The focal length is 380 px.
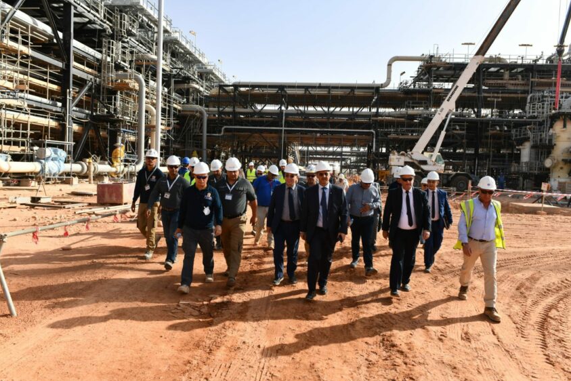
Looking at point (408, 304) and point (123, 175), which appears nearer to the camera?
point (408, 304)

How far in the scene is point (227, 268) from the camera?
6642mm

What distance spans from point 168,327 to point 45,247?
4.67m

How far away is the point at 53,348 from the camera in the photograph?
12.1 ft

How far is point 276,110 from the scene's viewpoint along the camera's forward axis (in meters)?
33.0

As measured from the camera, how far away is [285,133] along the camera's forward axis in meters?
31.7

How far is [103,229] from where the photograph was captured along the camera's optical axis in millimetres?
9637

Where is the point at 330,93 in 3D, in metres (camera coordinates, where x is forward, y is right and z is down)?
(31.57, 3.77, -8.02)

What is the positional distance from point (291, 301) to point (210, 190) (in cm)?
194

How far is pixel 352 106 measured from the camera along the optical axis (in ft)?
112

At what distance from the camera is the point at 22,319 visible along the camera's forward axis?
4300 mm

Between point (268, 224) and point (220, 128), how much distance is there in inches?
1108

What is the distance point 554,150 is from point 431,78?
11253 mm

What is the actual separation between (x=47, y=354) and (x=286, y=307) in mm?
2637

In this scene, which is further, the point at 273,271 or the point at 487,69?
the point at 487,69

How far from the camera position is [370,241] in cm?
662

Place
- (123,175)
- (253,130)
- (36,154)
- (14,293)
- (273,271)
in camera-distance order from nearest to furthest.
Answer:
1. (14,293)
2. (273,271)
3. (36,154)
4. (123,175)
5. (253,130)

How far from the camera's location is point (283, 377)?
3334mm

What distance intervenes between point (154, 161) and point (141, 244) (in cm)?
208

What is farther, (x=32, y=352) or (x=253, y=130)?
(x=253, y=130)

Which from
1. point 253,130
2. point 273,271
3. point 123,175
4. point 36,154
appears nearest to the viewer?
point 273,271

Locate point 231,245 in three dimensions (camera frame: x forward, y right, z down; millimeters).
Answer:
(5848, -834, 838)

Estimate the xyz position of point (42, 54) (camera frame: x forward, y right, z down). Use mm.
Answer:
(19917, -12737, -7115)
